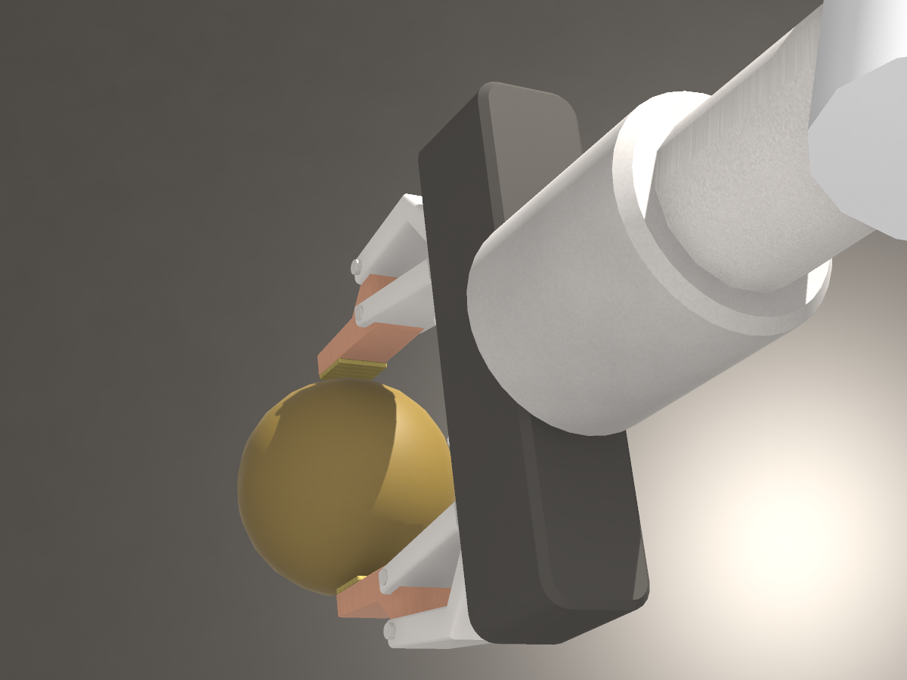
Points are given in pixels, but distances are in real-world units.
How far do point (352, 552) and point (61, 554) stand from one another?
4.054 ft

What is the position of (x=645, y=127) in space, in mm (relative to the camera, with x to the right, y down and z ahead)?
(41, -45, 344)

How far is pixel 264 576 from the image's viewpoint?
1.63 metres

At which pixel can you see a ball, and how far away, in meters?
(342, 480), 0.466 meters

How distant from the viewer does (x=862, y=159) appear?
28.4cm

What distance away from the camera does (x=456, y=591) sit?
1.358 feet

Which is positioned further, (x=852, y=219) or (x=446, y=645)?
(x=446, y=645)

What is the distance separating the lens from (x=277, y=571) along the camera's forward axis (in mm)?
489

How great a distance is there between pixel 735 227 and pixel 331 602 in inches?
52.37

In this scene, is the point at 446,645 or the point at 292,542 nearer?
the point at 446,645

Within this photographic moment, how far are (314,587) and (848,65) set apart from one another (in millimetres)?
266

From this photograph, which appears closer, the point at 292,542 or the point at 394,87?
the point at 292,542

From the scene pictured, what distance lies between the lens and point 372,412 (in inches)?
18.79

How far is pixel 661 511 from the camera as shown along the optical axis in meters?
1.66

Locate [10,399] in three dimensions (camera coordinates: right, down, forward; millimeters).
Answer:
(-470, 63, 1733)

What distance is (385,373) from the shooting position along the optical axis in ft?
5.73

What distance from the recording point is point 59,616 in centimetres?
160.7

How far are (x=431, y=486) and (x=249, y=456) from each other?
0.181ft
